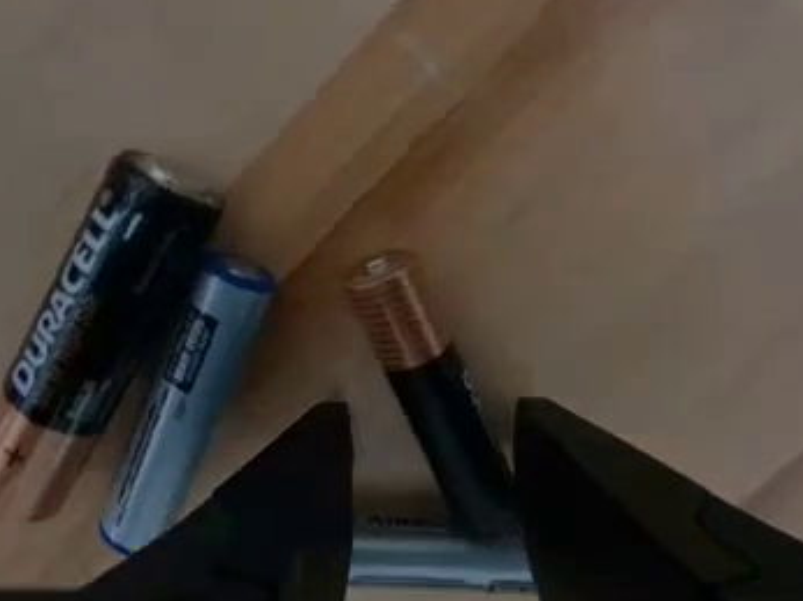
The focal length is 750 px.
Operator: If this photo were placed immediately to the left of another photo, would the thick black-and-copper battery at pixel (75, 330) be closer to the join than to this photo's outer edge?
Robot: no
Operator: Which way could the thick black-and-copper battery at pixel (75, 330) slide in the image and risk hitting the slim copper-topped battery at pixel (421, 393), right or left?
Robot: right
